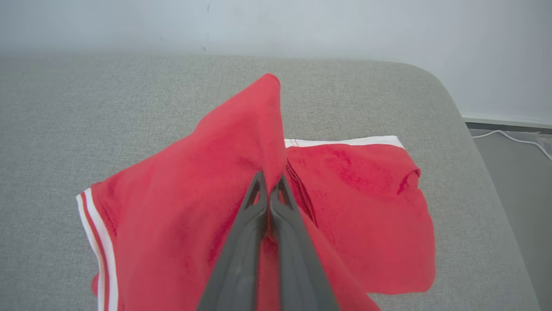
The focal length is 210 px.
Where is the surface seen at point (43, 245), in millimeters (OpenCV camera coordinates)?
(-223, 87, 190)

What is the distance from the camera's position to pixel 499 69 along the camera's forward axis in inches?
19.69

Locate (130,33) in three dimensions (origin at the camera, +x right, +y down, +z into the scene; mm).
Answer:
(-308, -258, 437)

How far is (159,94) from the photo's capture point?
0.929 ft

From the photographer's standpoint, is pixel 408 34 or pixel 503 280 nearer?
pixel 503 280

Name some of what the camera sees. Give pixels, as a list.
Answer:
- red garment [194,181]

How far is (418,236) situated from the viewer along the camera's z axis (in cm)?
20.0

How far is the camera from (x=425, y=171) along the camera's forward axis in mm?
264

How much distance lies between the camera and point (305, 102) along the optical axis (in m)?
0.30

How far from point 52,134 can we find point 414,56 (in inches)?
26.38

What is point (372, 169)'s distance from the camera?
0.21 metres

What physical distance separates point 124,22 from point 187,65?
23.5 cm

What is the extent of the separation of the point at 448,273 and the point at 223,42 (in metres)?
0.53

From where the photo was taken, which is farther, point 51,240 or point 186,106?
point 186,106

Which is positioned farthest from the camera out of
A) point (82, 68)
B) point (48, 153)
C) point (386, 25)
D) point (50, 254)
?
point (386, 25)

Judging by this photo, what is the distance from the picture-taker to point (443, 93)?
356 millimetres

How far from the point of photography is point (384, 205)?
20.7 cm

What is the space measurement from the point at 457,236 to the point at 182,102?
369 mm
